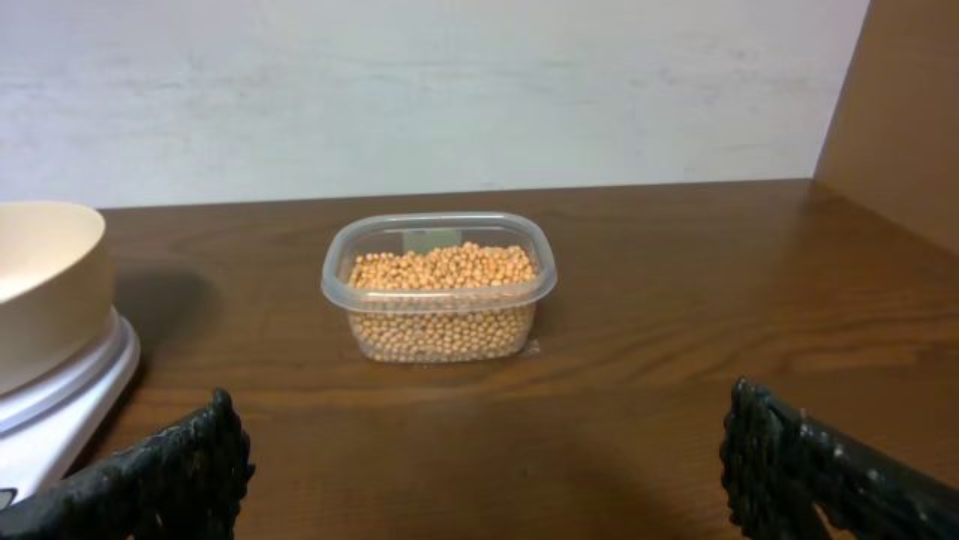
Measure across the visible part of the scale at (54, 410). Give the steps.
Physical span ≈ 4.6 cm
Edge pixels: (36, 379), (85, 443)
Span in pixels = √((85 - 36)² + (443 - 379)²) = 81 px
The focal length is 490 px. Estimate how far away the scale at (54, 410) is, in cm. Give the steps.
Depth = focal length × physical span / span in pixels = 490 × 4.6 / 81 = 27.8 cm
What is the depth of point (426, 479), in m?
0.272
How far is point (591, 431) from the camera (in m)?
0.299
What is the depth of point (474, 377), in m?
0.341
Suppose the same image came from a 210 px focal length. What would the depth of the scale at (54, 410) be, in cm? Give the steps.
Depth = focal length × physical span / span in pixels = 210 × 4.6 / 81 = 11.9 cm
